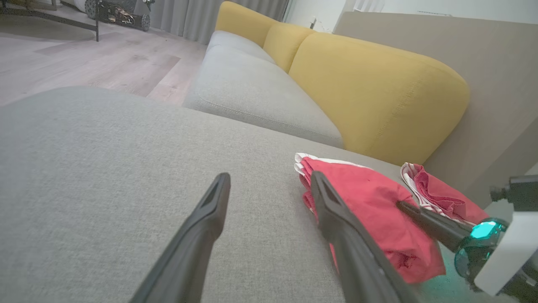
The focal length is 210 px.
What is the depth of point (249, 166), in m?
0.306
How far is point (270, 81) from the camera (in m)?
0.919
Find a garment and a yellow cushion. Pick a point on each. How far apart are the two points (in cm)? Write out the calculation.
Garment: pixel (370, 192), depth ≈ 27.0 cm
Yellow cushion: pixel (391, 96), depth ≈ 66.2 cm
Gap in the image plane ≈ 36.6 cm
Depth gap = 66.2 - 27.0 = 39.2 cm
Distance = √(gap in the image plane² + depth gap²) = √(36.6² + 39.2²) = 53.6 cm
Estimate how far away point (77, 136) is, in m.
0.246
